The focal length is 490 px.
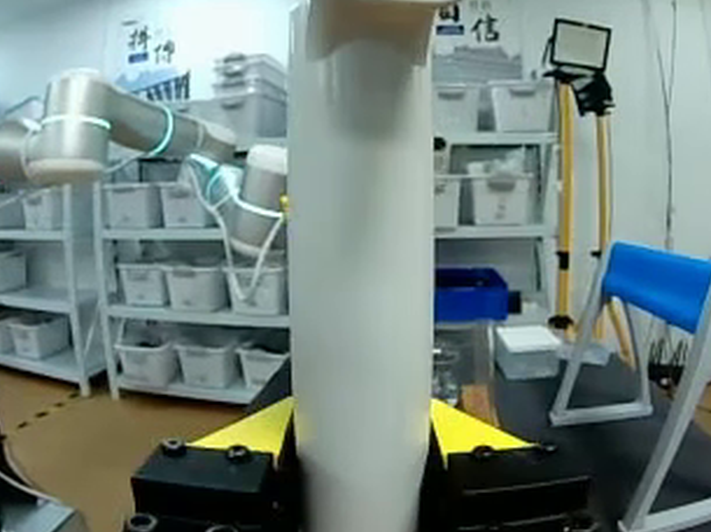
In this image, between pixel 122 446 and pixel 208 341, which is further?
pixel 208 341

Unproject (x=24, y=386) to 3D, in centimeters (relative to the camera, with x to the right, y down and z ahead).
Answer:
(-208.3, 80.1, 253.4)

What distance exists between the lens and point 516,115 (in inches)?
80.81

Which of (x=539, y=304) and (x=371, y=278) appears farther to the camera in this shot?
(x=539, y=304)

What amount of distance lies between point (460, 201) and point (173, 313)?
4.991 ft

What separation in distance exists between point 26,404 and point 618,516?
290.6 cm

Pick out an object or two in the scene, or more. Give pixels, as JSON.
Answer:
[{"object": "white pipette", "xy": [360, 337]}]

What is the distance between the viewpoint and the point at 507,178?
2.05 meters

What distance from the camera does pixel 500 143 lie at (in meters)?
2.07

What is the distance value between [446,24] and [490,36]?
10.36 inches

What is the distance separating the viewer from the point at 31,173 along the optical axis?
0.67 meters

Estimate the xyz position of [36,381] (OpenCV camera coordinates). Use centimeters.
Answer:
(-206.1, 78.9, 264.4)

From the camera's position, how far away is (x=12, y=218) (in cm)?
266.2

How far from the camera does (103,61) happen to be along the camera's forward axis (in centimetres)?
282.8

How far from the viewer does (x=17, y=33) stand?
2.92m

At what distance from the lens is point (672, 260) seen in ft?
1.44

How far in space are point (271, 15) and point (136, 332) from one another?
208.7 centimetres

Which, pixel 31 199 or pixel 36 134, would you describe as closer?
pixel 36 134
